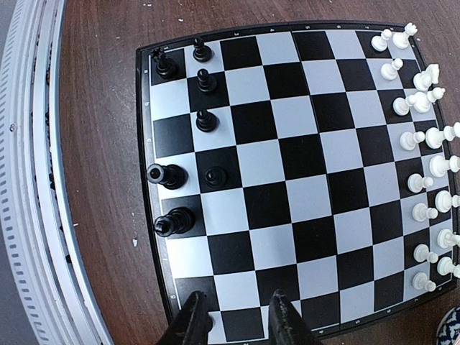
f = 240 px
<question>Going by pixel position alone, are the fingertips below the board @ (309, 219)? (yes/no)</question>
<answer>Yes</answer>
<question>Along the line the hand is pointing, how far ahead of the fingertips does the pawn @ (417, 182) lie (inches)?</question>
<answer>Roughly 3.3 inches</answer>
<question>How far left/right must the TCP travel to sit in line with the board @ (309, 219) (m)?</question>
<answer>0.054 metres to the right</answer>
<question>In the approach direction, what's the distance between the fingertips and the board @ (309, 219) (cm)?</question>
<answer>Roughly 8.1 centimetres</answer>
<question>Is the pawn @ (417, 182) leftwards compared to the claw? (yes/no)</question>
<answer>No</answer>
